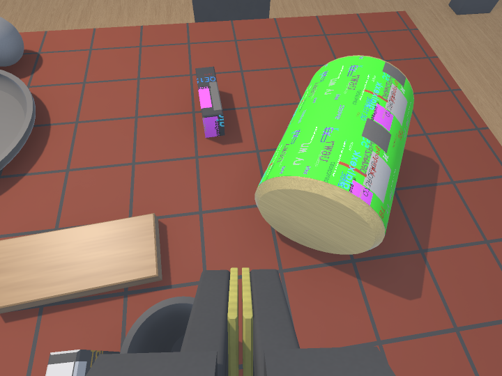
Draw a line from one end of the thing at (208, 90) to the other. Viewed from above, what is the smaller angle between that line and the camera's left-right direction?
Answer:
79 deg
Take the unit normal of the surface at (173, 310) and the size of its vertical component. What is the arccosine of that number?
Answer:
83 deg
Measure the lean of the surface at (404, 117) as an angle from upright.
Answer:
41 deg
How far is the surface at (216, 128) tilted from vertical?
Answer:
0 deg
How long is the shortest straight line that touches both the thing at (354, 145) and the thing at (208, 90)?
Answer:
2 inches
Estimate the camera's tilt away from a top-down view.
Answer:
30 deg
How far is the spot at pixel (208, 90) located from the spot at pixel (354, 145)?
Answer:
5 inches
